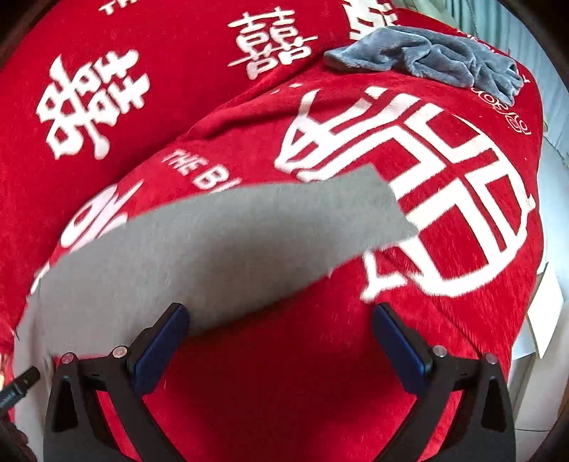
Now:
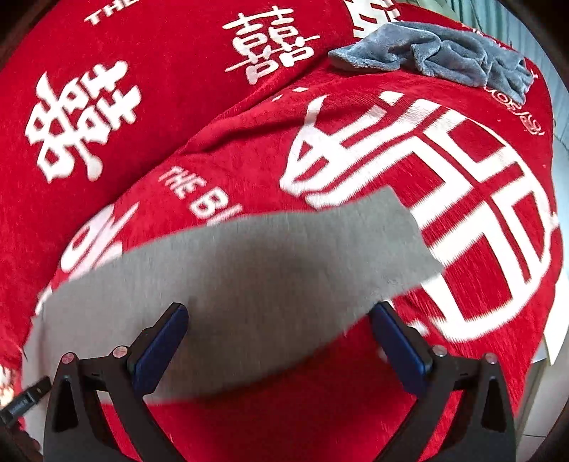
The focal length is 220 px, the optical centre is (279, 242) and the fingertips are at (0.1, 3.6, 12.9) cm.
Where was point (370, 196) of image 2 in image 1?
[353, 172]
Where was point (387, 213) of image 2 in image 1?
[367, 185]
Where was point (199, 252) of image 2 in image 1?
[200, 217]
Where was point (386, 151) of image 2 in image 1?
[369, 137]
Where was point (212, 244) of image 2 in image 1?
[213, 208]
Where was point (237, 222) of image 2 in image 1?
[236, 190]
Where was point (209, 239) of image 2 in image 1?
[211, 204]
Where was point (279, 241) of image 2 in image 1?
[272, 205]
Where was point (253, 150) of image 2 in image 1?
[252, 136]
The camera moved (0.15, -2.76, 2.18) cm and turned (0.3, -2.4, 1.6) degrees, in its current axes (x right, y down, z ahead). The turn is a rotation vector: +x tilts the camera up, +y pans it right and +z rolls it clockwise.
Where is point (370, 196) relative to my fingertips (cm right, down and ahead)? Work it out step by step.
Match in image 1: (353, 172)
Lens distortion: too large to triangulate
Depth by eye ≈ 15.5 cm
Right of the camera ≈ 7.0 cm
Down from the camera ≈ -3.5 cm
Offset = (right, down, depth) − fingertips = (7.0, -3.5, 15.5) − (0.1, 3.6, 12.9) = (6.9, -7.1, 2.6) cm
Is that point where the fingertips would close? no
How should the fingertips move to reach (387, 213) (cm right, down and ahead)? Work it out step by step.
Match in image 1: (367, 185)
Lens distortion: too large to triangulate
Depth by eye ≈ 14.4 cm
Right of the camera ≈ 7.8 cm
Down from the camera ≈ -2.1 cm
Offset = (right, down, depth) − fingertips = (7.8, -2.1, 14.4) − (0.1, 3.6, 12.9) = (7.7, -5.7, 1.5) cm
Is that point where the fingertips would close? no
